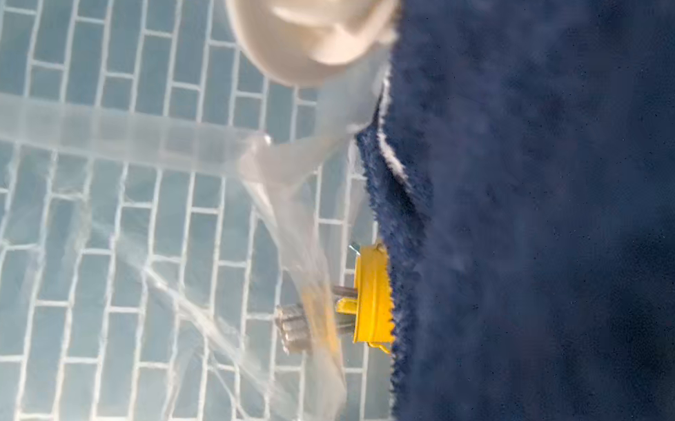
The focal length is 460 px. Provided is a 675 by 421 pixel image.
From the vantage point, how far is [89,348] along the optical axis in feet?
2.05

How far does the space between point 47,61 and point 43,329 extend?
12.15 inches

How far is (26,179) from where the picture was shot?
63.9cm

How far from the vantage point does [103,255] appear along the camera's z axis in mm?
634

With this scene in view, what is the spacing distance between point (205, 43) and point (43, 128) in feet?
0.71

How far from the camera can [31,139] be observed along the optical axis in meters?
0.64

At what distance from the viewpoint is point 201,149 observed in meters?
0.65

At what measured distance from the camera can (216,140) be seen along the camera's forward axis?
65.0cm

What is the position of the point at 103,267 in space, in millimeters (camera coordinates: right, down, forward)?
(-279, 65, 633)

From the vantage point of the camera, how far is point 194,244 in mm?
638

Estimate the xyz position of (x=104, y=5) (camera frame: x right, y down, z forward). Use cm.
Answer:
(-29.0, -24.6, 65.8)

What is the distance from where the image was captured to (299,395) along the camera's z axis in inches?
24.64

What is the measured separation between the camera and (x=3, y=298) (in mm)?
627

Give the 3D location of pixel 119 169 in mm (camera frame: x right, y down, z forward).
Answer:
(-266, -49, 644)
